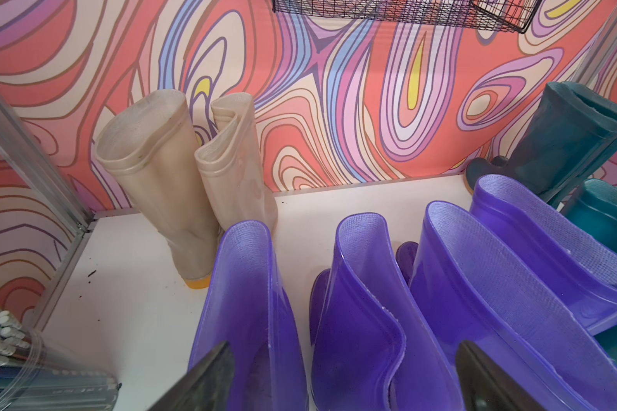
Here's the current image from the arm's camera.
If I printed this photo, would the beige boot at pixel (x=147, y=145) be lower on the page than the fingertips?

no

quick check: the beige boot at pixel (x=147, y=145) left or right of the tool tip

left

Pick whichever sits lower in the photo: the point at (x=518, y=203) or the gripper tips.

the gripper tips

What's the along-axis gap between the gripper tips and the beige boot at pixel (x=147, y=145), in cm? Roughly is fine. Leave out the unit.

21

